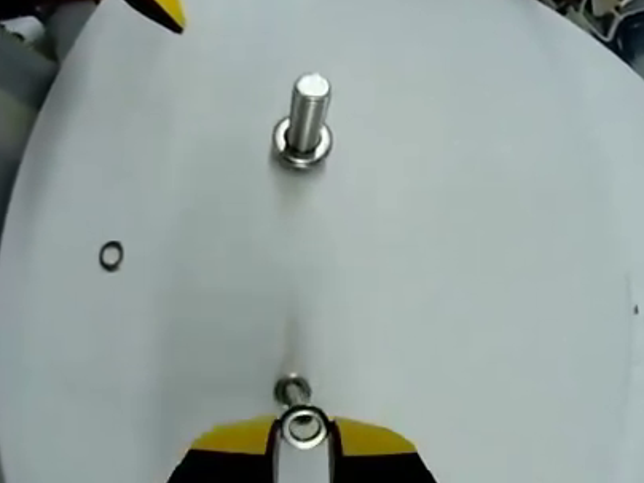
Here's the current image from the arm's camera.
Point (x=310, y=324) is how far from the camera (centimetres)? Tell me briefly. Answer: The camera depth at point (x=310, y=324) is 18.6 cm.
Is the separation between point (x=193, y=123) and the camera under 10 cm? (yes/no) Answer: No
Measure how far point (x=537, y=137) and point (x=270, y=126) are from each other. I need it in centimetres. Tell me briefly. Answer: The estimated distance from point (x=270, y=126) to point (x=537, y=137) is 23.7 cm.
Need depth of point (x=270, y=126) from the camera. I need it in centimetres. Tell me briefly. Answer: Point (x=270, y=126) appears at a camera distance of 21.4 cm.
